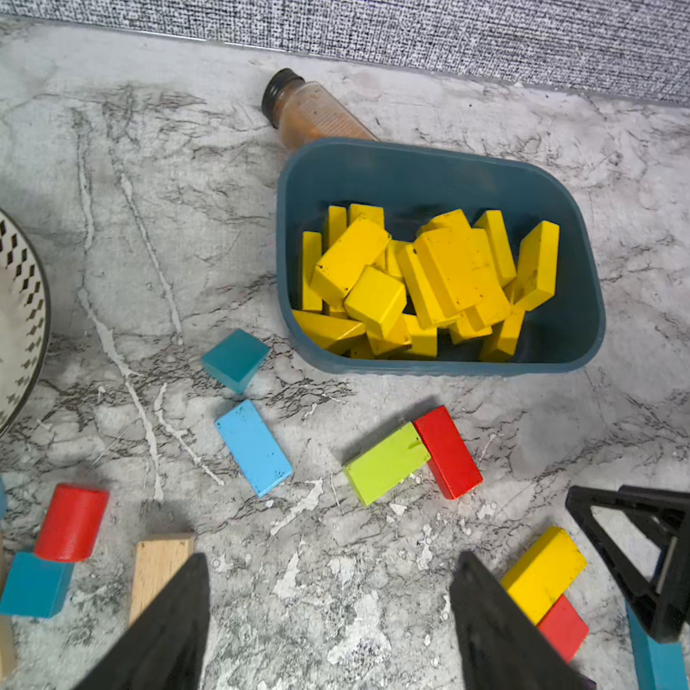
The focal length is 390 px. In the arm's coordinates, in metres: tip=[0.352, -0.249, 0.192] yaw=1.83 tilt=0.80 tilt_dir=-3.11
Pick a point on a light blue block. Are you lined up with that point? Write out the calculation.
Light blue block: pixel (257, 453)
Going straight down, the gripper lands at: (266, 513)
Gap right in the picture ≈ -0.008 m
Gap up in the picture ≈ 0.036 m
Picture right, in the arm's axes = (cos(yaw), sin(yaw)) = (cos(1.83), sin(1.83)) = (-0.256, 0.967)
Picture up, in the arm's axes = (-sin(yaw), cos(yaw)) = (-0.967, -0.256)
Move = gap right × picture right + gap up × picture up = -0.008 × (-0.256, 0.967) + 0.036 × (-0.967, -0.256) = (-0.033, -0.017) m
New position = tip + move = (0.352, -0.249) + (-0.033, -0.017) = (0.319, -0.266) m
Distance to move = √((-0.033)² + (-0.017)²) = 0.037 m
Lined up (within 0.02 m)? 0.037 ≥ 0.02, so no
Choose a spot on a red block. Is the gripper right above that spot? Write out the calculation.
Red block: pixel (453, 466)
Going straight down, the gripper lands at: (266, 513)
Gap right in the picture ≈ 0.131 m
Gap up in the picture ≈ 0.029 m
Picture right, in the arm's axes = (cos(yaw), sin(yaw)) = (cos(1.83), sin(1.83)) = (-0.256, 0.967)
Picture up, in the arm's axes = (-sin(yaw), cos(yaw)) = (-0.967, -0.256)
Move = gap right × picture right + gap up × picture up = 0.131 × (-0.256, 0.967) + 0.029 × (-0.967, -0.256) = (-0.062, 0.119) m
New position = tip + move = (0.352, -0.249) + (-0.062, 0.119) = (0.290, -0.130) m
Distance to move = √((-0.062)² + 0.119²) = 0.134 m
Lined up (within 0.02 m)? 0.134 ≥ 0.02, so no
